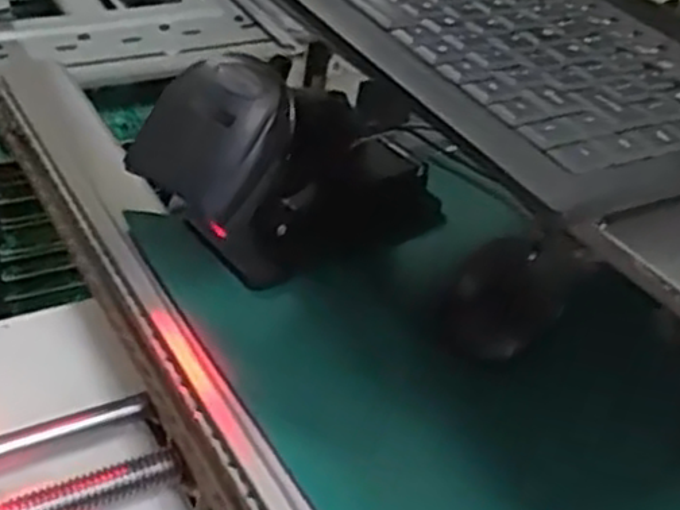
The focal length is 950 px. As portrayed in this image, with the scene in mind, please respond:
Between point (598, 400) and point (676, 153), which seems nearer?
point (676, 153)

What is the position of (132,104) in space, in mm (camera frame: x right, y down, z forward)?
(-184, -134, 839)

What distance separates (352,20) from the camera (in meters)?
0.443

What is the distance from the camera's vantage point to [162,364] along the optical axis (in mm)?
512

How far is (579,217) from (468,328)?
207mm

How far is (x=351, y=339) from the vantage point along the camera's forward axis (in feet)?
1.737

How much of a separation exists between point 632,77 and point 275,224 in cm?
23.1

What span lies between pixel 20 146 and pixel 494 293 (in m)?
0.361

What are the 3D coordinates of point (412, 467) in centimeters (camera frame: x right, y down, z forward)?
(3.5, 10.4, 46.5)

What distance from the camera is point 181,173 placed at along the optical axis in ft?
1.536

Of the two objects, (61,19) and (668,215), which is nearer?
(668,215)

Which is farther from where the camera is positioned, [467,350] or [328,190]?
[328,190]

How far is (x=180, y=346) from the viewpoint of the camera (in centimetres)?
50.2

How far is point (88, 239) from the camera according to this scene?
58.4cm

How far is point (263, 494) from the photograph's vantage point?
0.439 m

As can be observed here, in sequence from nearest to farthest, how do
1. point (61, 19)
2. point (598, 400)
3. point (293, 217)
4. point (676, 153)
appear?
point (676, 153) → point (598, 400) → point (293, 217) → point (61, 19)

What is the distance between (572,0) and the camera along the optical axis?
479 millimetres

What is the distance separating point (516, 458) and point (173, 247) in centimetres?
23.2

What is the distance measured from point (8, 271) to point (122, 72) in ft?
0.690

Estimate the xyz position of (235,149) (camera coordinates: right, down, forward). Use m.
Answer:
(-0.051, -0.052, 0.462)

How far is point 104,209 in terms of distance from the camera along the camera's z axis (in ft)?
1.892

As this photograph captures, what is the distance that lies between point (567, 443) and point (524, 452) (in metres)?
0.025

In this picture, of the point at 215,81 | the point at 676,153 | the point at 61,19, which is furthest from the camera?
the point at 61,19
